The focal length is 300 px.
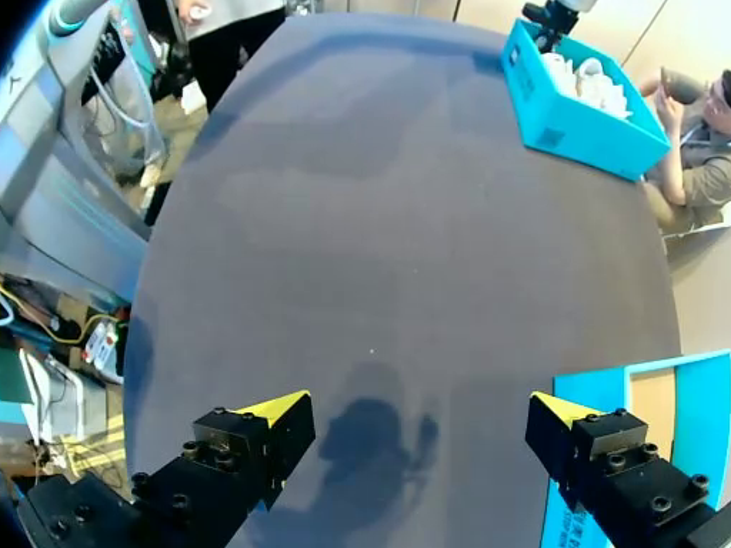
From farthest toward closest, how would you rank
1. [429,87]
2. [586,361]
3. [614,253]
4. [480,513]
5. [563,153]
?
1. [429,87]
2. [563,153]
3. [614,253]
4. [586,361]
5. [480,513]

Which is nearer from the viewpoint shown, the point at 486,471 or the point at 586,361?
the point at 486,471

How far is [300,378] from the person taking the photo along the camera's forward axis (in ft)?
1.133

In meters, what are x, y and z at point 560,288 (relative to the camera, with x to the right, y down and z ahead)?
(0.280, 0.020, 0.370)

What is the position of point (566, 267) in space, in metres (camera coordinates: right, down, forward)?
(0.300, -0.013, 0.381)

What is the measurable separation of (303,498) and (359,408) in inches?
5.70

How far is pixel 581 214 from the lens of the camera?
1.358ft

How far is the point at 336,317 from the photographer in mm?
370

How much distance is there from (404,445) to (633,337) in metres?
0.401

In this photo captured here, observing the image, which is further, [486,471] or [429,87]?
[429,87]

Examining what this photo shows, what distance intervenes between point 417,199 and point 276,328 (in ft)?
0.871

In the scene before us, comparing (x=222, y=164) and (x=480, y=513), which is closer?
(x=480, y=513)

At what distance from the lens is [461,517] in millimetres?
272

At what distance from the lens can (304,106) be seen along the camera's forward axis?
50.9cm

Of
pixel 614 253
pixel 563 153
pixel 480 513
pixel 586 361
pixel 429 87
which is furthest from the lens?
pixel 429 87

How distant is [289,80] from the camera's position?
0.548 metres

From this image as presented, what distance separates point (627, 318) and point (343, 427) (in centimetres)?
46.5

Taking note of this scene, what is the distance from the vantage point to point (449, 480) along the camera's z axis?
0.960ft

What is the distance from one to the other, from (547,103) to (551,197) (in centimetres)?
16.7

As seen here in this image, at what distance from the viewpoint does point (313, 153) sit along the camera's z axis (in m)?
0.463

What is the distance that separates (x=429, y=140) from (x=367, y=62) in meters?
0.298

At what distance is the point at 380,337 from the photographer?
35.9 cm

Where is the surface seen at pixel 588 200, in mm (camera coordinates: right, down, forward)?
(397, -143, 425)
